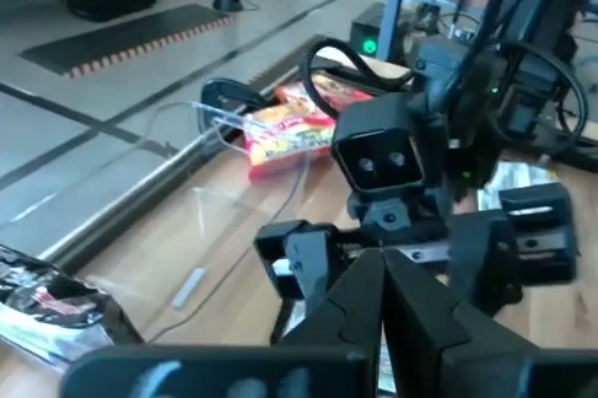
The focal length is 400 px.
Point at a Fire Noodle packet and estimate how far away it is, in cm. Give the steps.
Position in the image: (47, 312)
Edges: (18, 347), (57, 270)
Apparent span = √((57 - 18)² + (347 - 270)²) = 86 px
Real span ≈ 4.7 cm
Depth = focal length × real span / apparent span = 400 × 4.7 / 86 = 21.9 cm
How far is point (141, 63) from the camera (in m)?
2.528
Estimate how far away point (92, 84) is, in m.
2.270
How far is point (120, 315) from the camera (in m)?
0.226
